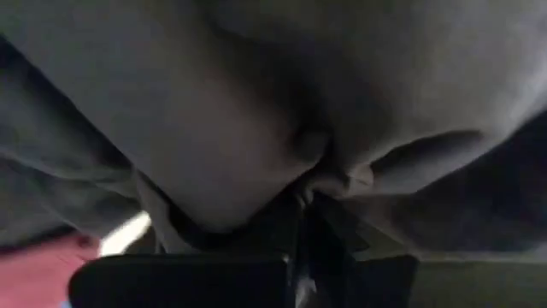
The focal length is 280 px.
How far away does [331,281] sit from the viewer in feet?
0.238

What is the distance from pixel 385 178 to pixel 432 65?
42 millimetres

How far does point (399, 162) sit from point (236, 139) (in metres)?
0.059

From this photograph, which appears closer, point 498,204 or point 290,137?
point 290,137

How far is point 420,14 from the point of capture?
68mm

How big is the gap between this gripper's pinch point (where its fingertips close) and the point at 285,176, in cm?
2.6

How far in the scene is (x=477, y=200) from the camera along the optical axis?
141 millimetres

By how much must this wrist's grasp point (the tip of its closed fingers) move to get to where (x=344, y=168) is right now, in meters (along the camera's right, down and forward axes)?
(0.012, -0.014, -0.019)

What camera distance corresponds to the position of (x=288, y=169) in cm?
8.7

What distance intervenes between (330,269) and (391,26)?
64mm

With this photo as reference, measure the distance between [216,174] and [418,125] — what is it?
6.3cm

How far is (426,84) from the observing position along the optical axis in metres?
0.077

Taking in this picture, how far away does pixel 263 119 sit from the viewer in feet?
0.272

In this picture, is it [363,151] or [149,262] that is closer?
[149,262]

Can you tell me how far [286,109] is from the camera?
0.282 ft

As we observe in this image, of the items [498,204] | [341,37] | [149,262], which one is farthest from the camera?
[498,204]

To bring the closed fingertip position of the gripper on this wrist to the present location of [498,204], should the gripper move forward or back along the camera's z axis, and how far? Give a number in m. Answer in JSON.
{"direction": "forward", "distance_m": 0.030}

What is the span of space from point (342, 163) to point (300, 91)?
0.087 ft

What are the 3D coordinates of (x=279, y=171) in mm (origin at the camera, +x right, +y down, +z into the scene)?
(2, 5, 87)

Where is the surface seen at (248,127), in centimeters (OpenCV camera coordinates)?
(-0.8, -0.8, 8.2)

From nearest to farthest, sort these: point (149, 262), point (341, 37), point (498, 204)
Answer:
point (149, 262) → point (341, 37) → point (498, 204)

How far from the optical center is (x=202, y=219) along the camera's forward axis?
0.092 meters

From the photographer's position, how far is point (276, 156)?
3.39 inches

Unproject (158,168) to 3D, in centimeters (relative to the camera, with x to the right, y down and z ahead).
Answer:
(-3.5, 0.4, 8.5)

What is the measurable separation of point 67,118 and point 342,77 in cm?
8.4

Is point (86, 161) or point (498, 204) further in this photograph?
point (498, 204)

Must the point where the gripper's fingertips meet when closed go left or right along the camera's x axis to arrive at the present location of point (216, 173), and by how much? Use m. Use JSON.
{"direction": "left", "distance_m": 0.028}
